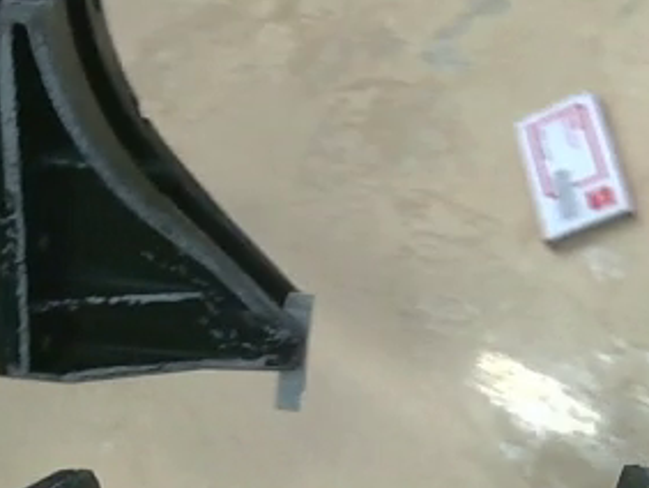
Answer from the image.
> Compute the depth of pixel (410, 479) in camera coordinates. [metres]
0.394 m
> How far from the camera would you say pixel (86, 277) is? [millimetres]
244 mm
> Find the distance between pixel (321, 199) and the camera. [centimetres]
49.9 cm
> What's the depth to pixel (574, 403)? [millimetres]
371 mm
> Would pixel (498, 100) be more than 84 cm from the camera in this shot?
No
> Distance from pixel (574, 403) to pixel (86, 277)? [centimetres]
21.8 cm
